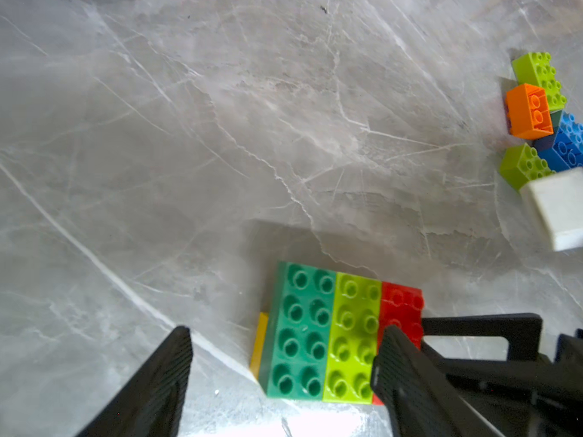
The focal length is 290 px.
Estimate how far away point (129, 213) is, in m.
0.175
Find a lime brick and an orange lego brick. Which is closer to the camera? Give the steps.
Lime brick: pixel (357, 302), depth: about 17.1 cm
Orange lego brick: pixel (529, 116), depth: about 29.1 cm
Comparison: 17.1 < 29.1
Answer: lime brick
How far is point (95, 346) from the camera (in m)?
0.158
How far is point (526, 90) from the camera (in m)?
0.303
